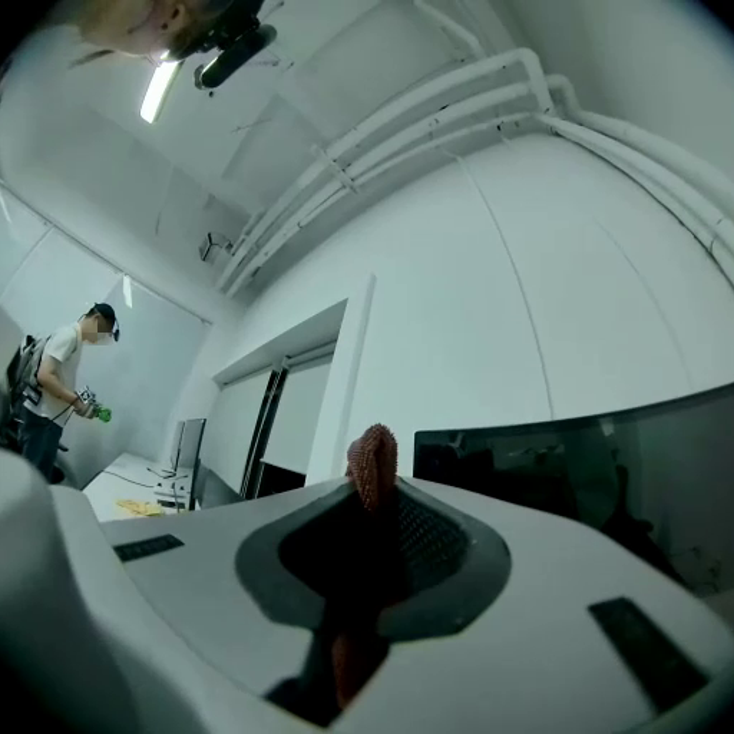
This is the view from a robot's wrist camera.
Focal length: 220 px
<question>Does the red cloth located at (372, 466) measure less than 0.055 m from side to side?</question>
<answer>Yes</answer>
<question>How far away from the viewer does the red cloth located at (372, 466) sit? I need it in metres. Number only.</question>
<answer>0.089</answer>
